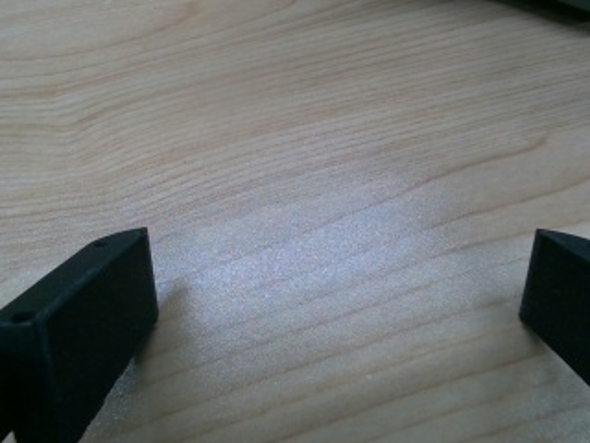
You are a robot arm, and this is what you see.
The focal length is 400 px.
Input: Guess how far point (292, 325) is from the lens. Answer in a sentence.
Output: The z-distance from the camera to point (292, 325) is 12.7 cm.
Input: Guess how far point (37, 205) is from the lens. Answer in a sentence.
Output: The z-distance from the camera to point (37, 205) is 14.8 cm.
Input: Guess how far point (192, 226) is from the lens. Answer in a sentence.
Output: The z-distance from the camera to point (192, 226) is 14.4 cm.
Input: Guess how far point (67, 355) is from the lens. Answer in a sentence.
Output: The z-distance from the camera to point (67, 355) is 6.6 cm.
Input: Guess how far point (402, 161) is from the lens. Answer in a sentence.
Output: The z-distance from the camera to point (402, 161) is 15.5 cm.
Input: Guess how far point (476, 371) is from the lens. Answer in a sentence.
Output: The z-distance from the camera to point (476, 371) is 11.9 cm.
